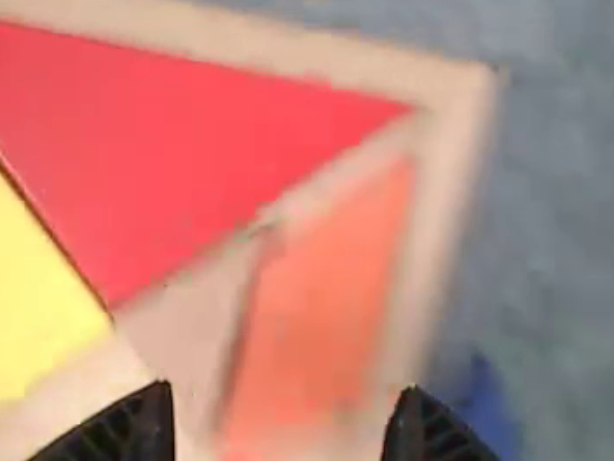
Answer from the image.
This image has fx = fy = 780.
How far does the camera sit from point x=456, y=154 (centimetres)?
15.7 centimetres
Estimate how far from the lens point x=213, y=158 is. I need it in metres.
0.149 metres
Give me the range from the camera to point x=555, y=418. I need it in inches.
6.9 inches
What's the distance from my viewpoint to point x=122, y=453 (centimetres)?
10.4 centimetres
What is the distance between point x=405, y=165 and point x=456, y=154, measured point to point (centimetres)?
1.0 centimetres
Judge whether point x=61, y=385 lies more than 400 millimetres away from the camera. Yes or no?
no
